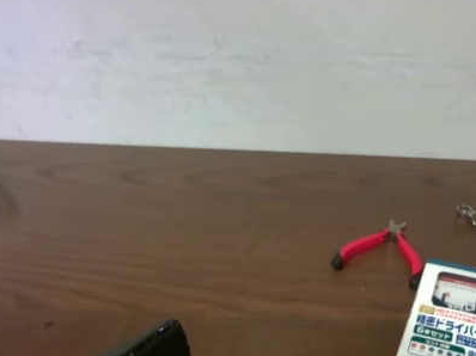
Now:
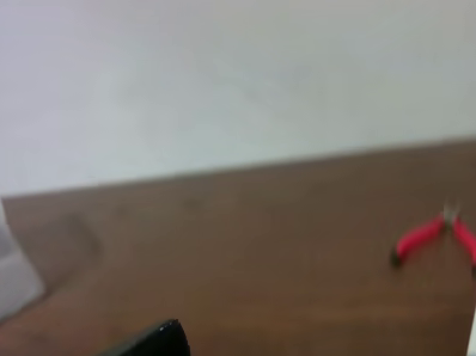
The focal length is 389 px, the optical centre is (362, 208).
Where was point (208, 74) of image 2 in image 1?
[171, 46]
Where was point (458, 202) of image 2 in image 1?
[404, 217]
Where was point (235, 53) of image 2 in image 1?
[203, 30]
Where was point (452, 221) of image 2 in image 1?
[397, 233]
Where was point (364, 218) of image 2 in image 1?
[311, 218]
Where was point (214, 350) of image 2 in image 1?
[136, 332]
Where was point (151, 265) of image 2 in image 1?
[74, 235]
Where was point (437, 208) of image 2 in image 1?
[383, 219]
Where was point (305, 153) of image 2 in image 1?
[260, 145]
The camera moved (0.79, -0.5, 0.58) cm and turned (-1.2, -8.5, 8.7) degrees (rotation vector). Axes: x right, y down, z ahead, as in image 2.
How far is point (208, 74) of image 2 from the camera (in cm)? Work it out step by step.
Same point in image 1: (171, 46)
Lens distortion: small
Without the rotation = (171, 46) rotated by (1.2, 8.5, -8.7) degrees = (216, 72)
Parallax in x = 216 - 208 = 8 px, too small to triangulate
Estimated depth: about 56.5 cm
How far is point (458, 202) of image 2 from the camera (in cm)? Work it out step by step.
Same point in image 1: (404, 217)
Lens distortion: small
Without the rotation = (404, 217) rotated by (1.2, 8.5, -8.7) degrees = (464, 198)
Parallax in x = 464 - 458 = 6 px, too small to triangulate
Estimated depth: about 44.9 cm
